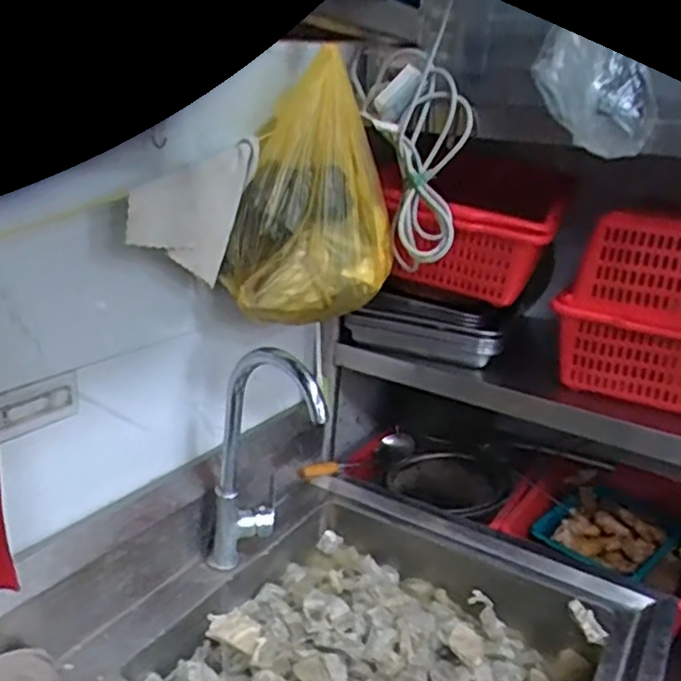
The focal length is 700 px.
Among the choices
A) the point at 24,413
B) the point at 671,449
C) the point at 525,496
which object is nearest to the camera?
the point at 24,413

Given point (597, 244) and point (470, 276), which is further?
point (470, 276)

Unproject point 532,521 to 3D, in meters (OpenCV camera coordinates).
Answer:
(0.379, 0.359, 1.383)

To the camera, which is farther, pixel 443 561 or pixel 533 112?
pixel 443 561

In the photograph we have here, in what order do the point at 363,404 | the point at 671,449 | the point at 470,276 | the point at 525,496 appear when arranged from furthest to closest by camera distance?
the point at 363,404 > the point at 525,496 > the point at 470,276 > the point at 671,449

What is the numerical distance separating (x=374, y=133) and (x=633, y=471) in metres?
0.932

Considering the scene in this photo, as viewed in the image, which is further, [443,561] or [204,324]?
[443,561]

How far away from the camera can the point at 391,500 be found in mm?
1316

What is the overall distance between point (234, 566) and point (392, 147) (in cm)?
70.8

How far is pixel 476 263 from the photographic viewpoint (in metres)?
1.166

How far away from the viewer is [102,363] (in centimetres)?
90.6

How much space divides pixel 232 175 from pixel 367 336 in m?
0.467

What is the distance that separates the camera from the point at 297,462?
1.302 meters

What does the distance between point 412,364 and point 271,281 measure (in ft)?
1.370

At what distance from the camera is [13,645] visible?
84.1 centimetres

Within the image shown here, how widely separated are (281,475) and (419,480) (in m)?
0.414

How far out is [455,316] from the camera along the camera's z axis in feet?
4.053

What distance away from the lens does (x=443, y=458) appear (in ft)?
5.170

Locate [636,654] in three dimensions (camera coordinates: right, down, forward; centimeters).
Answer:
(41.6, 44.1, 98.2)

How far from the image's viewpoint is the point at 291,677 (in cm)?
96.4

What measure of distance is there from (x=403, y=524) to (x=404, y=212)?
0.561 m

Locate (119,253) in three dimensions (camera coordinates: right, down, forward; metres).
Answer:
(-0.275, -0.108, 0.869)

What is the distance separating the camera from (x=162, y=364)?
3.324ft
